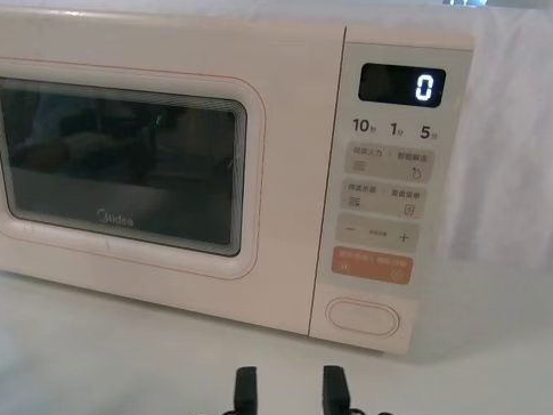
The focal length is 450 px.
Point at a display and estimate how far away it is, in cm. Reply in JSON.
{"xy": [407, 86], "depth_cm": 28.9}
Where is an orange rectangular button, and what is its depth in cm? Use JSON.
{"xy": [354, 262], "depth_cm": 34.2}
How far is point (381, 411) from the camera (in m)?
0.324
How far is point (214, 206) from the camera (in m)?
0.364
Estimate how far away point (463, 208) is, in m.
0.623
